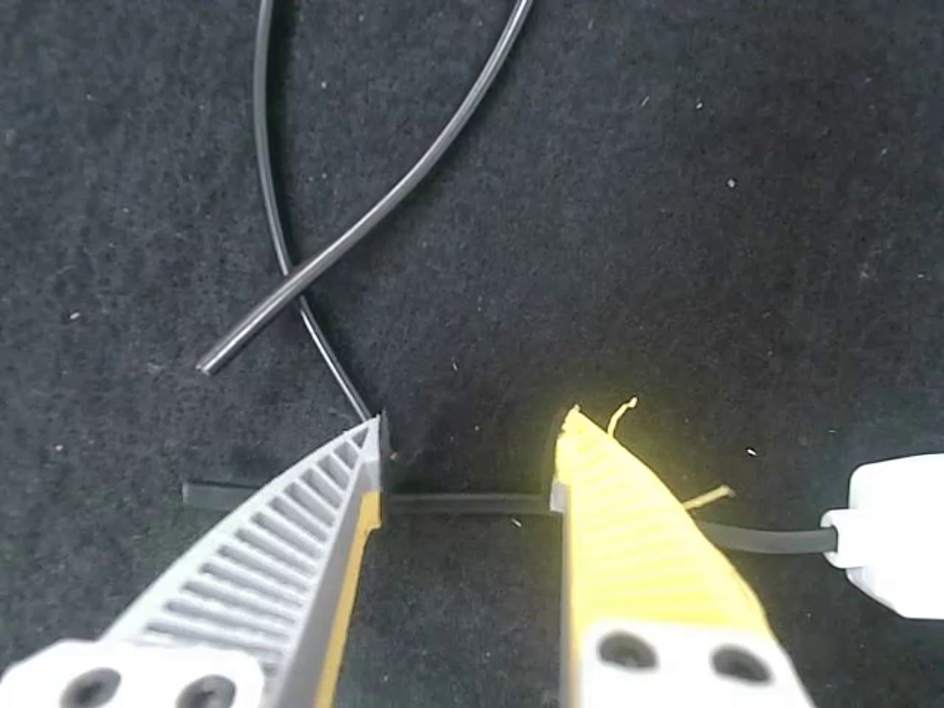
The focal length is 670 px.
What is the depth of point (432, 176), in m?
0.140
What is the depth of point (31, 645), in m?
0.142
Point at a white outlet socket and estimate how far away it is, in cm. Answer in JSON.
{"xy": [900, 539], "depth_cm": 13.7}
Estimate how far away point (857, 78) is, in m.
0.143
